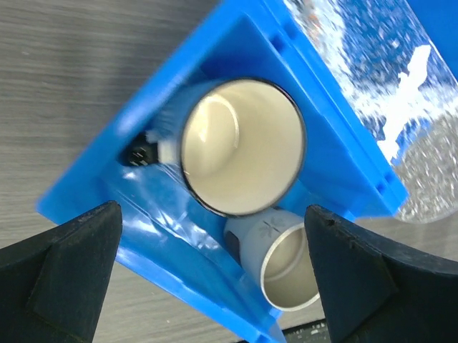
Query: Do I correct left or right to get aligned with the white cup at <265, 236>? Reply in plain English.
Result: Right, that's it.
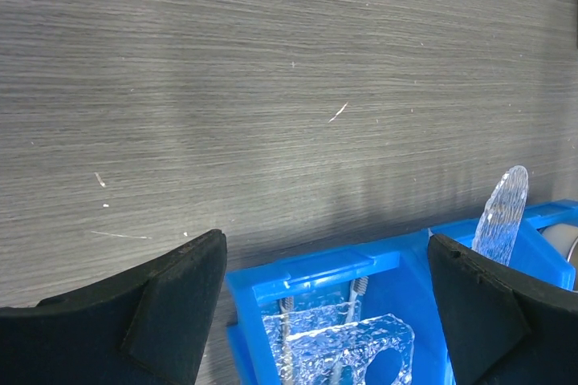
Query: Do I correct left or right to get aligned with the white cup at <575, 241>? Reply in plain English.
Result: Right, that's it.
